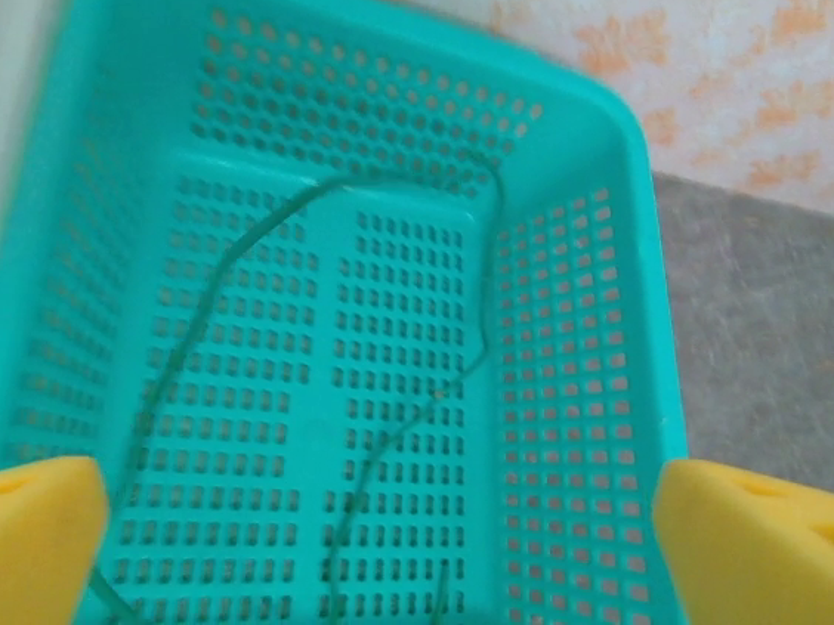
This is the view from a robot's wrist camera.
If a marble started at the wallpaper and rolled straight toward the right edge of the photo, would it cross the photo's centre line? no
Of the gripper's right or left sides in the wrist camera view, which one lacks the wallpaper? left
